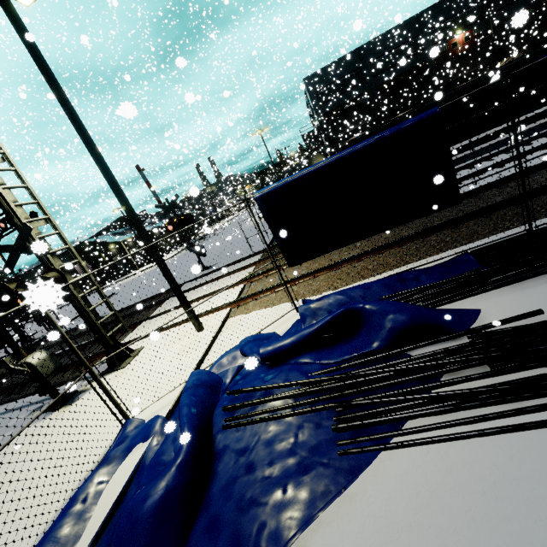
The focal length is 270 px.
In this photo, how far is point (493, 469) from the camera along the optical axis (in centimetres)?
254

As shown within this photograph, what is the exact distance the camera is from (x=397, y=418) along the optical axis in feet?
10.6

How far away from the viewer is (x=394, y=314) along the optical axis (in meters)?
4.42

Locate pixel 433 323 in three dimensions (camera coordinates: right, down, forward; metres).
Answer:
(2.43, 0.76, 4.15)

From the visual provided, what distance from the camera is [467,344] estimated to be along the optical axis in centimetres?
378

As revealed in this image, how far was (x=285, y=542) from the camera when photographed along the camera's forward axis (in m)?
2.69

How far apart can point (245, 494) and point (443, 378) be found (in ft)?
9.53

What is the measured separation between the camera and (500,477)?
8.13ft

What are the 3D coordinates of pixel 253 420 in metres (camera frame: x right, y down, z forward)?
(-0.31, 2.26, 4.19)

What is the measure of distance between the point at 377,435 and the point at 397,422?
30cm

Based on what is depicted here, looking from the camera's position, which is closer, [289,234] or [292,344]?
[292,344]

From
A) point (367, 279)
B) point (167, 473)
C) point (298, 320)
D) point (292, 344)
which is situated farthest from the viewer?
point (367, 279)

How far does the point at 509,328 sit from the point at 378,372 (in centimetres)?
181

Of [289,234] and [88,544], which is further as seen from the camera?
[289,234]

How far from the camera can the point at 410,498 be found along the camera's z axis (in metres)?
2.62

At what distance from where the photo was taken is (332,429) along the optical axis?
136 inches

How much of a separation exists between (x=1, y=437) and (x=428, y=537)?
11.8 m

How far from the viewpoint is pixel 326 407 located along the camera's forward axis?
3.85 meters

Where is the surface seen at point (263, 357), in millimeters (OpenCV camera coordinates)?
(-187, 1603, 5207)

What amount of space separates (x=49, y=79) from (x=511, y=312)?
10.5 meters

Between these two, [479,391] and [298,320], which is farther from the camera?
[298,320]

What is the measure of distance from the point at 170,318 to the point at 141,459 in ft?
23.7

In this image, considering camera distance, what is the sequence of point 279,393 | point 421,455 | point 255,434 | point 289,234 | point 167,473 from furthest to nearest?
point 289,234
point 279,393
point 255,434
point 167,473
point 421,455
